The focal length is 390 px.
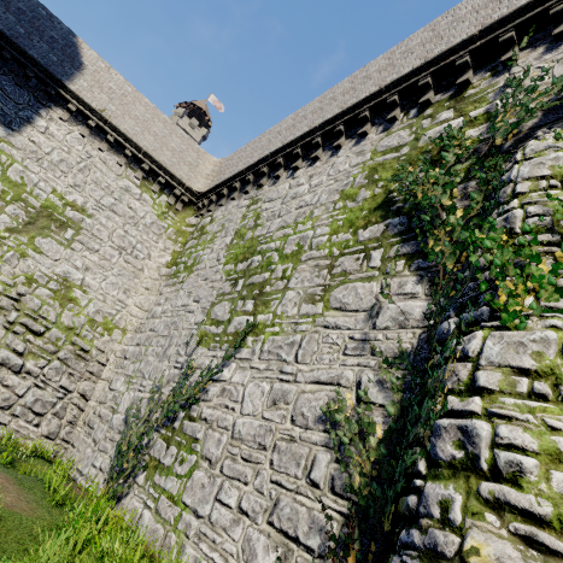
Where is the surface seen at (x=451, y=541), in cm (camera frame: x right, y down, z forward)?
(155, 239, 389)

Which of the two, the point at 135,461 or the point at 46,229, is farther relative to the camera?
the point at 46,229

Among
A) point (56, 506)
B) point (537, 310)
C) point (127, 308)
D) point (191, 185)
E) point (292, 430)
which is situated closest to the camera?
point (537, 310)

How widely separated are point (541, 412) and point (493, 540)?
4.09 feet

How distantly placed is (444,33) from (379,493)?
1180cm

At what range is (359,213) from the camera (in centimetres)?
982

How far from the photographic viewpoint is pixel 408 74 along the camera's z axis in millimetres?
11031

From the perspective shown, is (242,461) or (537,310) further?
(242,461)

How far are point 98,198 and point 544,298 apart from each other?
56.0ft

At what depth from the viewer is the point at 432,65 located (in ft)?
34.6

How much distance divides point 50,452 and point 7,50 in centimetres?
1572

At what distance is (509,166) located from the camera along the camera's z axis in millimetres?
6820

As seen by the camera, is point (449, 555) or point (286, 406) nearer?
point (449, 555)

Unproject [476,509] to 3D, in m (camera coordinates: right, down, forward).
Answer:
(1.80, 2.11, 3.93)

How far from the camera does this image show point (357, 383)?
23.2ft

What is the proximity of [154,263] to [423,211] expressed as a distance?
1371cm

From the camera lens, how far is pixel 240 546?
6880mm

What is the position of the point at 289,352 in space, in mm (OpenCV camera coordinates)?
(143, 1543, 8749)

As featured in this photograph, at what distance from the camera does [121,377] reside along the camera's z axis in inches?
578

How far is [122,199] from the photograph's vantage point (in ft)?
57.5

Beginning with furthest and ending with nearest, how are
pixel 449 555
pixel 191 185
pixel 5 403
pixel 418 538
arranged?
pixel 191 185
pixel 5 403
pixel 418 538
pixel 449 555

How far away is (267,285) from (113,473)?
259 inches

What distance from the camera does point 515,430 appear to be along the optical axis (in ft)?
13.3
